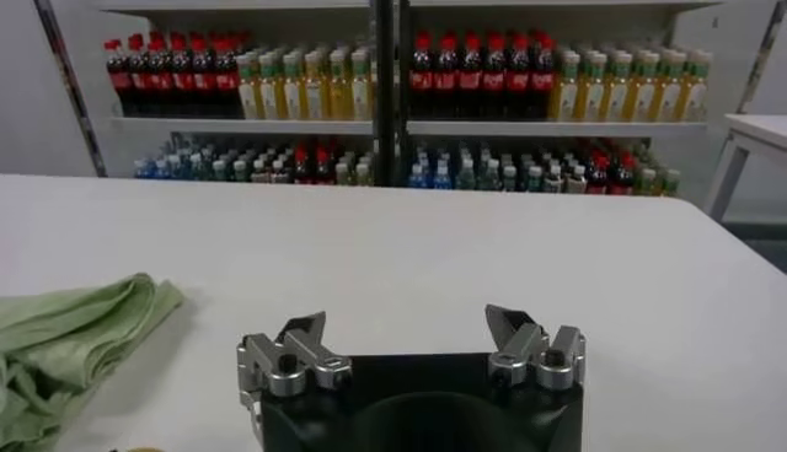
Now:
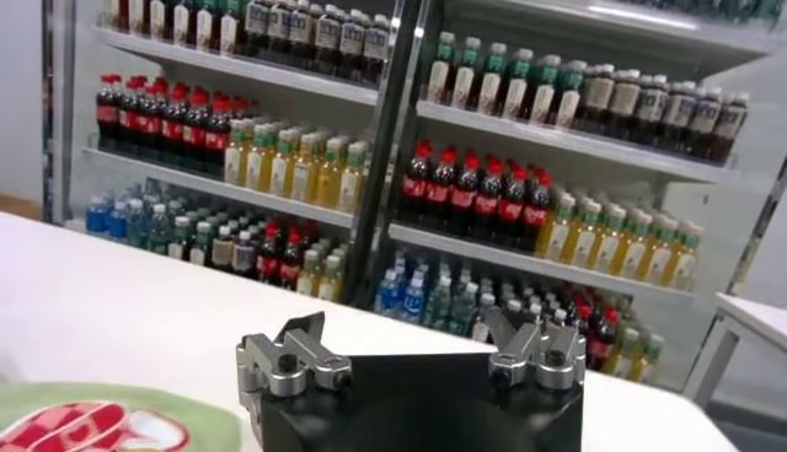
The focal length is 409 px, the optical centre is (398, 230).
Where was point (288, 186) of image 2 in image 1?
[304, 108]
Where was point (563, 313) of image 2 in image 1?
[582, 169]
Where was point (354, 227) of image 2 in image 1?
[375, 132]
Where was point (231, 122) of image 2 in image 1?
[235, 59]
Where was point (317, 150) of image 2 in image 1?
[323, 66]
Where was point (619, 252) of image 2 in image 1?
[629, 98]
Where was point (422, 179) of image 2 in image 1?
[427, 71]
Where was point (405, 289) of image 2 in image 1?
[432, 178]
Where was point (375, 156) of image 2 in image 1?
[379, 59]
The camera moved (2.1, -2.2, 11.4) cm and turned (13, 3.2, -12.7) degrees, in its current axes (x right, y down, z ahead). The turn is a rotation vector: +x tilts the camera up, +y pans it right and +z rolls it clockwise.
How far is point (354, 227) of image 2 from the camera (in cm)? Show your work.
In image 1: (375, 132)
Lens distortion: small
Corrected for the turn = (375, 132) rotated by (-13, -3.2, 12.7) degrees = (365, 221)
Parallax in x = 365 - 354 = 11 px
Pixels from centre = 365 - 398 = -33 px
Depth = (focal length · move right - pixels from centre · move ahead) / parallax = (409 · 2.1 - (-33) · 11.4) / 11 = (858.9 - (-376.2)) / 11 = 1235.1 / 11 = 112.3 cm
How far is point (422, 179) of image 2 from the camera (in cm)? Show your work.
In image 1: (427, 71)
Lens distortion: small
Corrected for the turn = (427, 71) rotated by (-13, -3.2, 12.7) degrees = (425, 177)
Parallax in x = 425 - 422 = 3 px, too small to triangulate
Depth by eye ≈ 119.0 cm
